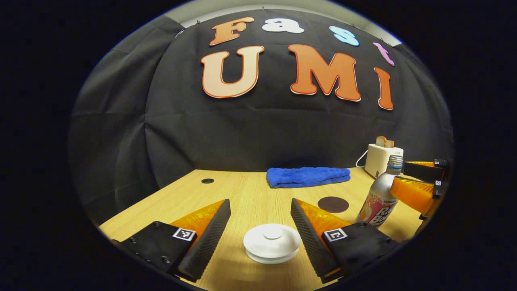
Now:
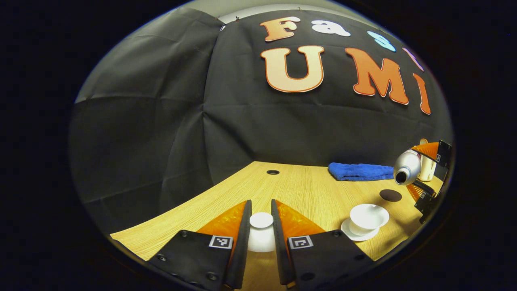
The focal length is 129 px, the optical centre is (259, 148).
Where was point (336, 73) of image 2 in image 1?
[273, 74]
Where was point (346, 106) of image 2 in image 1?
[283, 108]
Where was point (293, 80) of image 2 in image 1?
[227, 85]
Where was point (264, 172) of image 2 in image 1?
[199, 181]
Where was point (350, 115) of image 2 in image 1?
[287, 118]
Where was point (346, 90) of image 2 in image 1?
[282, 91]
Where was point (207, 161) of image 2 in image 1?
[153, 171]
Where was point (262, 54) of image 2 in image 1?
[202, 59]
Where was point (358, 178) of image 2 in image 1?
[295, 184]
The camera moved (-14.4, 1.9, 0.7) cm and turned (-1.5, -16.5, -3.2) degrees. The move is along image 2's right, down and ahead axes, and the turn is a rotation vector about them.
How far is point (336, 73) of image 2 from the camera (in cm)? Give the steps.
Same point in image 1: (273, 74)
Lens distortion: too large to triangulate
Estimated depth ≈ 43.2 cm
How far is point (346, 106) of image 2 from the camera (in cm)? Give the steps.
Same point in image 1: (283, 108)
Lens distortion: too large to triangulate
Estimated depth ≈ 47.4 cm
